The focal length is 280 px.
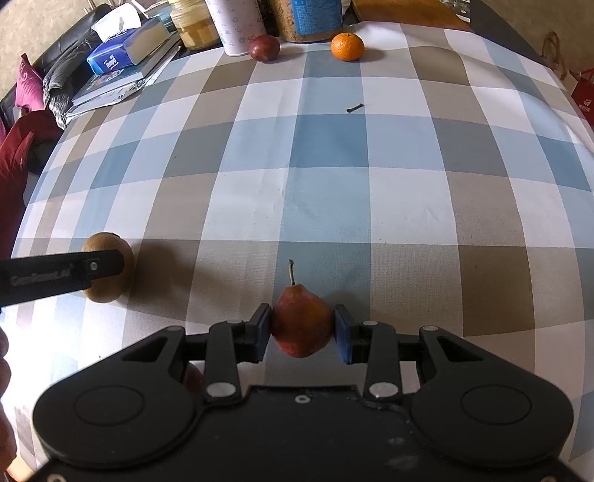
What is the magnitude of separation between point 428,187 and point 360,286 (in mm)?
94

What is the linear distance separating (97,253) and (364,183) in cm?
19.5

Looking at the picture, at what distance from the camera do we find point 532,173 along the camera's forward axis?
0.185 metres

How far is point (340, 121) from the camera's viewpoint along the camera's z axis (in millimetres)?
232

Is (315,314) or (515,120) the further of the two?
(515,120)

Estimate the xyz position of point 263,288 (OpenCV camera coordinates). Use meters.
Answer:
(-0.028, 0.030, 0.185)

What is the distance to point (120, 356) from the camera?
0.202 ft

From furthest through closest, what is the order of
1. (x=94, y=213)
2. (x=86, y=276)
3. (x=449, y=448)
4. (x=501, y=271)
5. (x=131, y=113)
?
1. (x=131, y=113)
2. (x=94, y=213)
3. (x=501, y=271)
4. (x=86, y=276)
5. (x=449, y=448)

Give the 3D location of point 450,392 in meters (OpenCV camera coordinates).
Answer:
(0.034, 0.035, 0.051)

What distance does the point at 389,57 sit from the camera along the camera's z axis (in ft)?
0.871

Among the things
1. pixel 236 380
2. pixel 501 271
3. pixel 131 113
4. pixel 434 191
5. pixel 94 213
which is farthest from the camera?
pixel 131 113

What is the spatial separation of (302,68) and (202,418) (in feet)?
1.086

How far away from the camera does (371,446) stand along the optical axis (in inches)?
1.58

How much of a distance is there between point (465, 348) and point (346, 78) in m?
0.279

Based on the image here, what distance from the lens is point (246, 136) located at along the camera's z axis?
0.792 ft

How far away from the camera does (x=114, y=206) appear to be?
0.241m

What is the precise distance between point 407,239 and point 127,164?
0.976 ft

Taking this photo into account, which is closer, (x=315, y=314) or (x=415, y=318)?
(x=315, y=314)

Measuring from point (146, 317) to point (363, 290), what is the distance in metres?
0.167

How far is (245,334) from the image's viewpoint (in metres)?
0.099

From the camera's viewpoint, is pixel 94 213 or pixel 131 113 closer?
pixel 94 213

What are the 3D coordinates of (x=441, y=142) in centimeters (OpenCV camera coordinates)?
(11.9, -8.8, 20.9)

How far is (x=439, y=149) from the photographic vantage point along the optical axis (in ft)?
0.676
